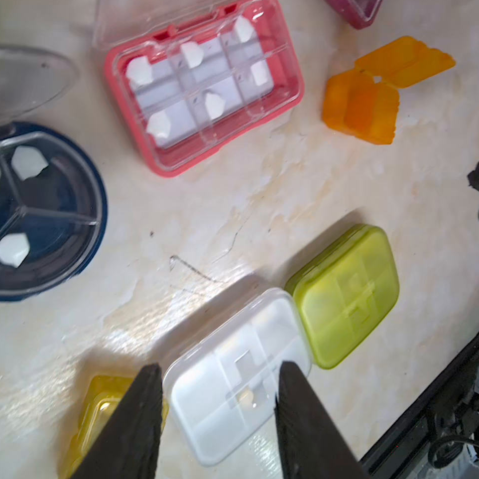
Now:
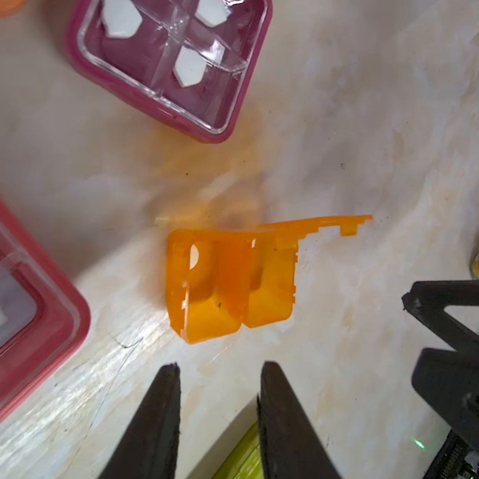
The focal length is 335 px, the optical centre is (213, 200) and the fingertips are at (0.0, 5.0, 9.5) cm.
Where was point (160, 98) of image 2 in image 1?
out of view
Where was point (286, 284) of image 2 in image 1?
[389, 124]
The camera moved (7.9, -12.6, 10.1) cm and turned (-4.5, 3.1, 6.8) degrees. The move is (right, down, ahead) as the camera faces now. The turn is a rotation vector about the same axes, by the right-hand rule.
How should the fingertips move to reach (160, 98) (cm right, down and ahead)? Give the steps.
In image 1: out of view, so can't triangulate
Depth by eye ~ 12.3 cm
Right of the camera ~ -2.0 cm
Down from the camera ~ -3.5 cm
Offset = (right, down, depth) - fingertips = (-2.0, -3.5, 12.3) - (0.0, 5.0, 9.5) = (-2.0, -8.5, 2.8) cm
Between the fingers? no
